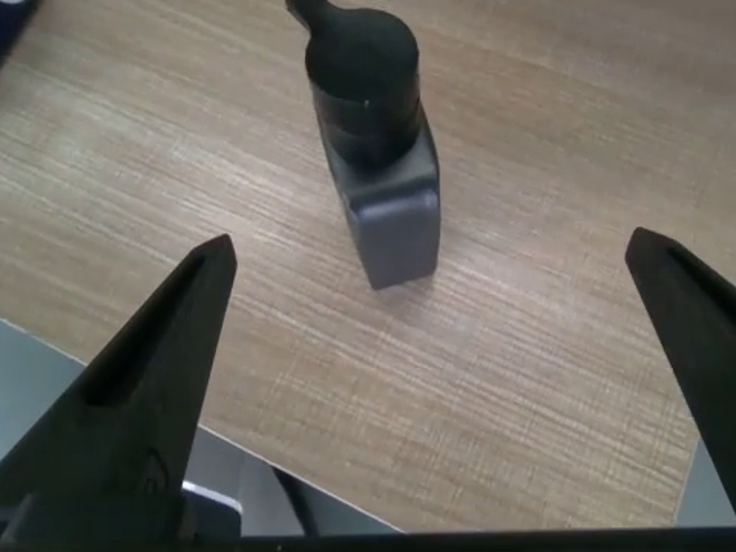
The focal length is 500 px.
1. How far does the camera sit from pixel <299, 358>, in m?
0.26 m
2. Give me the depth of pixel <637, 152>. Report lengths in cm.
27 cm
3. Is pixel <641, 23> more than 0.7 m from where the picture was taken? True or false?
False
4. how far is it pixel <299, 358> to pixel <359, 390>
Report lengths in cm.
3 cm
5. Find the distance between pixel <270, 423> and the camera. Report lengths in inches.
10 in
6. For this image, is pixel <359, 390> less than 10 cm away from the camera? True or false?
False
